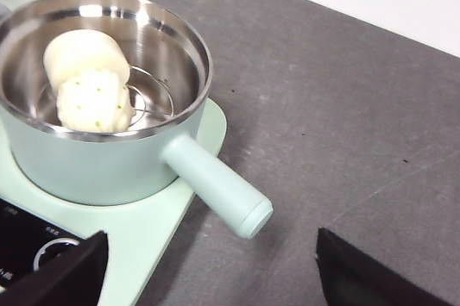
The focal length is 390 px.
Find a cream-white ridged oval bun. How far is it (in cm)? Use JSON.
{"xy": [79, 49], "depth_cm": 29.8}
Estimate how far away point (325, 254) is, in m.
0.112
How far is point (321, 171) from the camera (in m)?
0.432
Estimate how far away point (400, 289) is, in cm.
8.5
